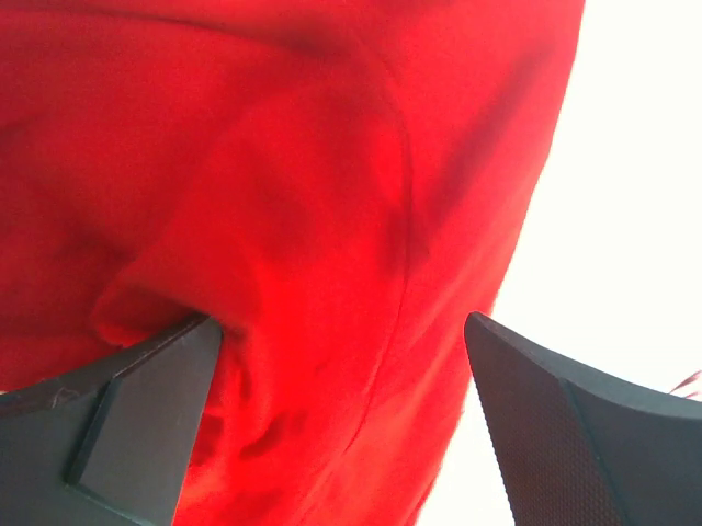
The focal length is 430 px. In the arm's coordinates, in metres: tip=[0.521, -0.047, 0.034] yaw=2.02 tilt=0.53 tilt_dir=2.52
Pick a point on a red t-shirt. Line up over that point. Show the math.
Red t-shirt: at (308, 172)
Where the gripper would land: (338, 318)
Error right in the picture ≈ -0.004 m
Error up in the picture ≈ 0.051 m
Picture right, in the arm's axes = (cos(yaw), sin(yaw)) = (cos(2.02), sin(2.02)) = (-0.434, 0.901)
Picture up, in the arm's axes = (-sin(yaw), cos(yaw)) = (-0.901, -0.434)
Move = error right · picture right + error up · picture up = -0.004 · (-0.434, 0.901) + 0.051 · (-0.901, -0.434) = (-0.044, -0.026) m
Target = tip + move = (0.521, -0.047) + (-0.044, -0.026) = (0.477, -0.073) m
Distance to move = √((-0.044)² + (-0.026)²) = 0.051 m
Lined up already (within 0.02 m)? 0.051 ≥ 0.02, so no
